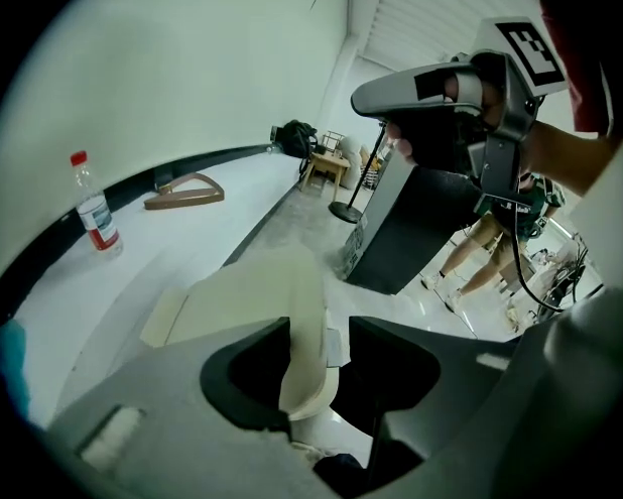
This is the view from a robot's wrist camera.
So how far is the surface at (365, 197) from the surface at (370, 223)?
180.3 cm
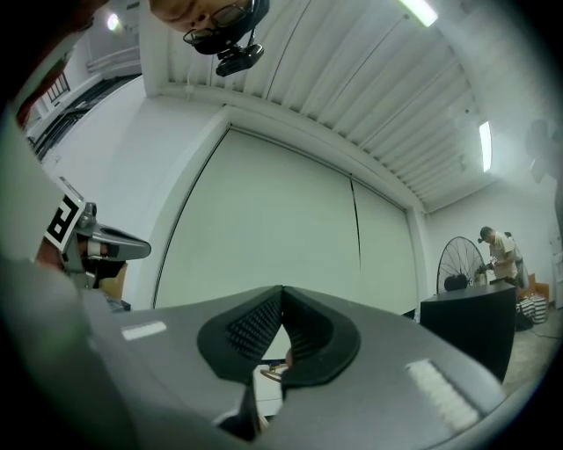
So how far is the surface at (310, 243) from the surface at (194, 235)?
91.3 cm
